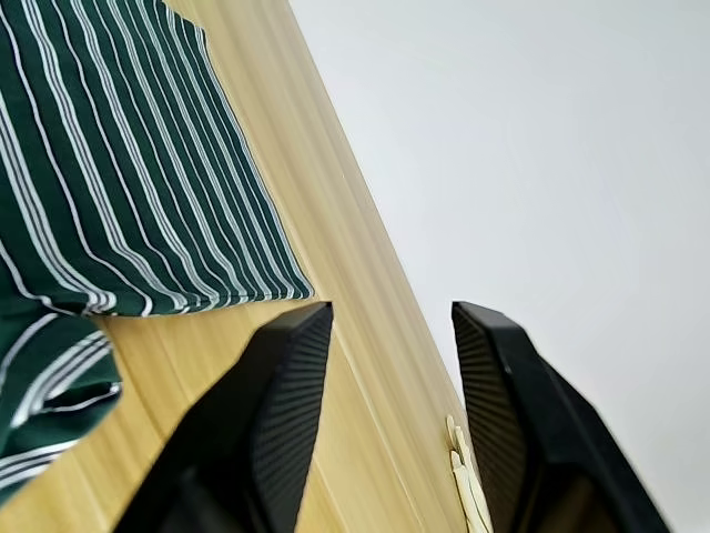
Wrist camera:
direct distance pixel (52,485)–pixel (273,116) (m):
0.41
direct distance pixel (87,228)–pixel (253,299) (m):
0.12
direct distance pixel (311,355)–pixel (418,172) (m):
0.62
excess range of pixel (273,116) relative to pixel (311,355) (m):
0.34
